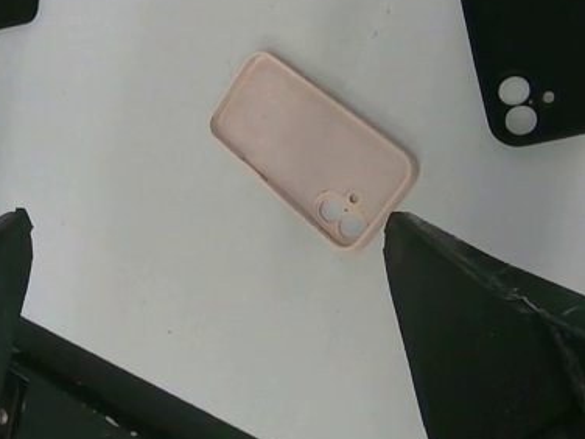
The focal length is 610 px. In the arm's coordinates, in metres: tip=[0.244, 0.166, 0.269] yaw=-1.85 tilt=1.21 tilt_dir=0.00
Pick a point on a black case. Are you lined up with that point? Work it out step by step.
Black case: pixel (545, 19)
Going straight down, the gripper lands at: (476, 263)
Gap right in the picture ~ 0.053 m
Gap up in the picture ~ 0.132 m
Picture right, in the arm's axes = (cos(yaw), sin(yaw)) = (cos(-1.85), sin(-1.85)) = (-0.276, -0.961)
Picture up, in the arm's axes = (-sin(yaw), cos(yaw)) = (0.961, -0.276)
Move = gap right * picture right + gap up * picture up = 0.053 * (-0.276, -0.961) + 0.132 * (0.961, -0.276) = (0.112, -0.087) m
Target = tip + move = (0.244, 0.166) + (0.112, -0.087) = (0.356, 0.079) m
Length of the move = sqrt(0.112**2 + (-0.087)**2) = 0.142 m
Lined up (within 0.02 m)? 0.142 >= 0.02, so no
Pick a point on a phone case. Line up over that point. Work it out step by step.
Phone case: pixel (318, 154)
Going straight down, the gripper lands at: (476, 263)
Gap right in the picture ~ -0.094 m
Gap up in the picture ~ 0.076 m
Picture right, in the arm's axes = (cos(yaw), sin(yaw)) = (cos(-1.85), sin(-1.85)) = (-0.276, -0.961)
Picture up, in the arm's axes = (-sin(yaw), cos(yaw)) = (0.961, -0.276)
Move = gap right * picture right + gap up * picture up = -0.094 * (-0.276, -0.961) + 0.076 * (0.961, -0.276) = (0.099, 0.069) m
Target = tip + move = (0.244, 0.166) + (0.099, 0.069) = (0.343, 0.235) m
Length of the move = sqrt(0.099**2 + 0.069**2) = 0.121 m
Lined up to begin with (within 0.02 m)? 0.121 >= 0.02, so no
